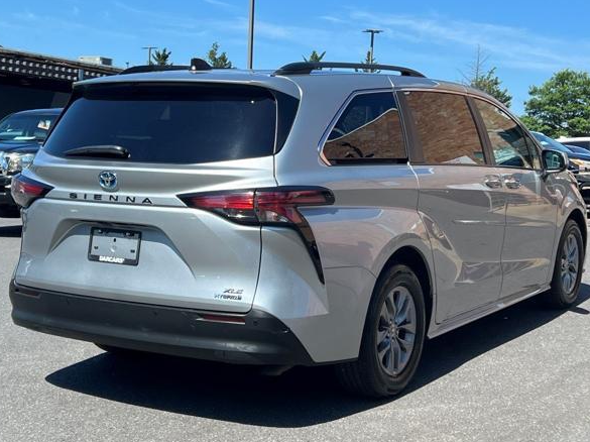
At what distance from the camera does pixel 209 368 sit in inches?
207

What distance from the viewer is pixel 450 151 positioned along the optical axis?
5.35 metres

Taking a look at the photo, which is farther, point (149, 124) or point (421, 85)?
point (421, 85)

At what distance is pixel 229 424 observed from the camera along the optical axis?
4.25 metres

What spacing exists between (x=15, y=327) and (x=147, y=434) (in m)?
2.62

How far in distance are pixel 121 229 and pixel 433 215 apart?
1.89 metres

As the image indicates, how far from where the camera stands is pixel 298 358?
400 cm

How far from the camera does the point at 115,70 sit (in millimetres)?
32432

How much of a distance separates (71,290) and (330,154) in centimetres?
153

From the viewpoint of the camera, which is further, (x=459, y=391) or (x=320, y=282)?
(x=459, y=391)

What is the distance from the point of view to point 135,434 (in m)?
4.08

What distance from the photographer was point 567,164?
6829 mm

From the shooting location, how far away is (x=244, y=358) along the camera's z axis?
155 inches

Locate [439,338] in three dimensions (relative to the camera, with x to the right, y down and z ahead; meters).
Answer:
(1.10, 0.90, 6.28)

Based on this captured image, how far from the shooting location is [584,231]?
24.9ft

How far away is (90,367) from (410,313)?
81.8 inches

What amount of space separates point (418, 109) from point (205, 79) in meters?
1.52

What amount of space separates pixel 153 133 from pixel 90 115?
1.75ft

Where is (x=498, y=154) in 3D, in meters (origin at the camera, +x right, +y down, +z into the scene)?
(1.49, -0.48, 6.00)

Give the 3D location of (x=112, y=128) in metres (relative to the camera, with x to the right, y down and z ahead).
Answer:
(-0.98, -0.50, 4.42)

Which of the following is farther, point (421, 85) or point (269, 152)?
point (421, 85)
